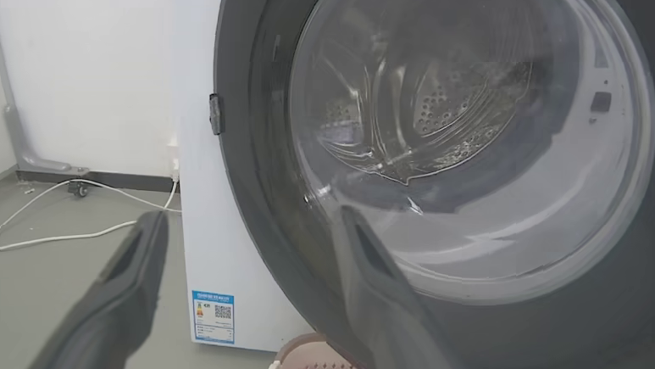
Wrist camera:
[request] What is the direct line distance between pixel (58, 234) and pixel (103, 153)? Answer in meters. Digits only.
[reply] 0.284
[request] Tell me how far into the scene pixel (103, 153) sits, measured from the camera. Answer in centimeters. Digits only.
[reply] 114.3
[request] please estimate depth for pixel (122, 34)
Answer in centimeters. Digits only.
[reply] 98.6
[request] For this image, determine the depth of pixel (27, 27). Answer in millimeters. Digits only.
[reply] 970
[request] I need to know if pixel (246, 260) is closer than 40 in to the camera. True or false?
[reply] true
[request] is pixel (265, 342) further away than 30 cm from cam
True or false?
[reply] true
